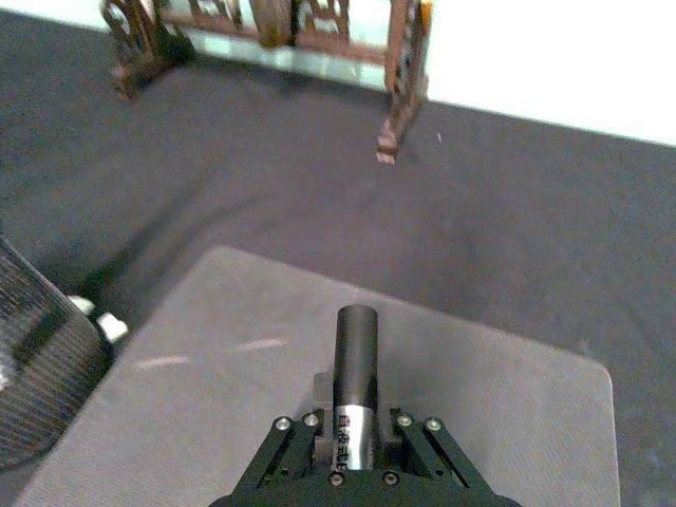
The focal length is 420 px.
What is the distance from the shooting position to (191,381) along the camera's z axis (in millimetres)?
203

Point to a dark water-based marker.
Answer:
[358, 364]

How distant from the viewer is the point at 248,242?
0.866 ft

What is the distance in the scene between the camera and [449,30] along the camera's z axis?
32.0cm

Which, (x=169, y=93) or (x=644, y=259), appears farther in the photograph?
(x=169, y=93)

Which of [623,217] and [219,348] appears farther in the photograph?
[623,217]

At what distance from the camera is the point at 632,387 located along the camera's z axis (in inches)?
7.75

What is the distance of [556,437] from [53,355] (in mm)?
220

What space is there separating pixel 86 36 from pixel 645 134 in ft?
1.858

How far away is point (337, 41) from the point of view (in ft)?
1.014

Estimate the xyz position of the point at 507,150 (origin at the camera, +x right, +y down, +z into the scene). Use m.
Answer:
(0.130, -0.078, 0.314)

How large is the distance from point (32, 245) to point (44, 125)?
0.148m

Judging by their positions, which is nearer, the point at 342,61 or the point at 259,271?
the point at 259,271

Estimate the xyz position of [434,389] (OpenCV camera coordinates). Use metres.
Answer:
(0.047, 0.065, 0.198)

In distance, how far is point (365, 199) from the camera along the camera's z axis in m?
0.286

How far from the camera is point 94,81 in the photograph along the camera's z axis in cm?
40.2

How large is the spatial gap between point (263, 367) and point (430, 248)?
0.122 m

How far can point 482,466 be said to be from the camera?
176 millimetres
